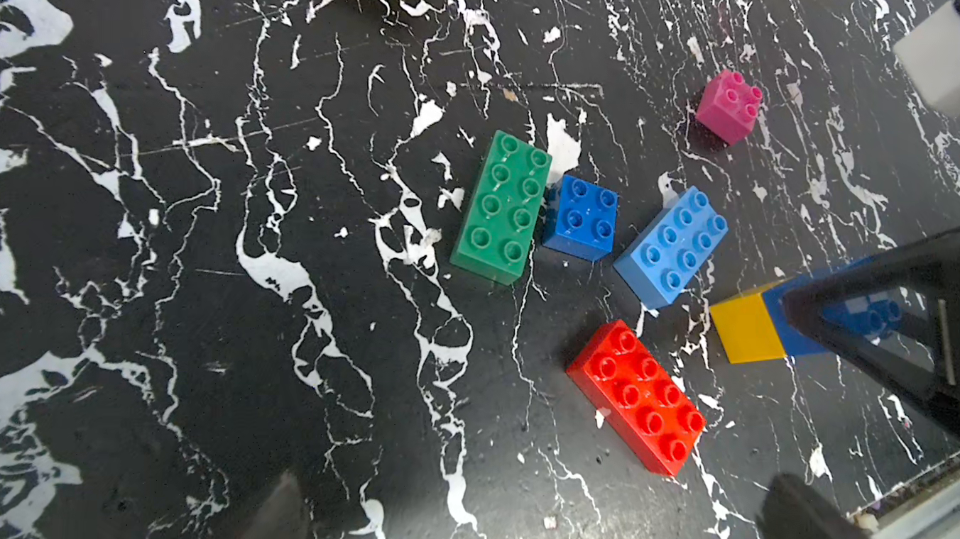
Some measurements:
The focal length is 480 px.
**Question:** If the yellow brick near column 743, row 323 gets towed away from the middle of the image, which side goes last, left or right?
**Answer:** left

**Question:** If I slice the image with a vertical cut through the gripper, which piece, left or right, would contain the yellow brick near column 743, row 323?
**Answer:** right

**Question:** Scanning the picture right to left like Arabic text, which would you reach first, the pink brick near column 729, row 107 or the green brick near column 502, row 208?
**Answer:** the pink brick

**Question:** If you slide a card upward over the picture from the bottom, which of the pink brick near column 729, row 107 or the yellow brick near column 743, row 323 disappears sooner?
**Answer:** the yellow brick

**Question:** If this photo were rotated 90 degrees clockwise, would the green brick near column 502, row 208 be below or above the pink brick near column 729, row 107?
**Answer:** above

